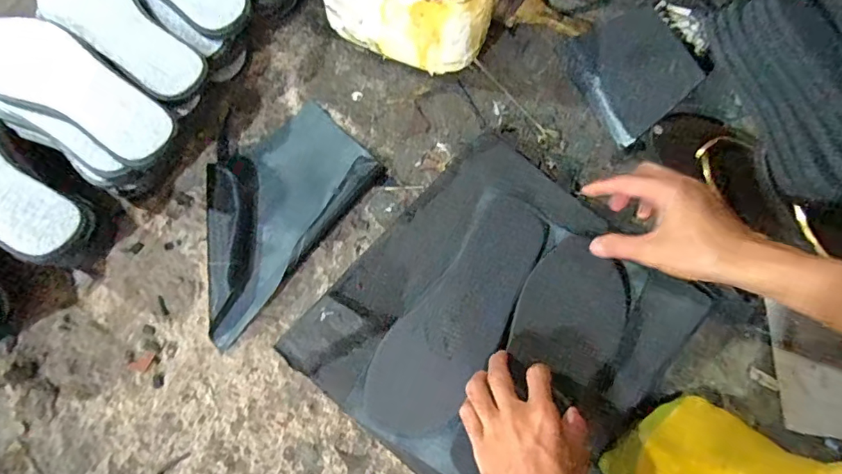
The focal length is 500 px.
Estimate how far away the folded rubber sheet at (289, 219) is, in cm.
57.4
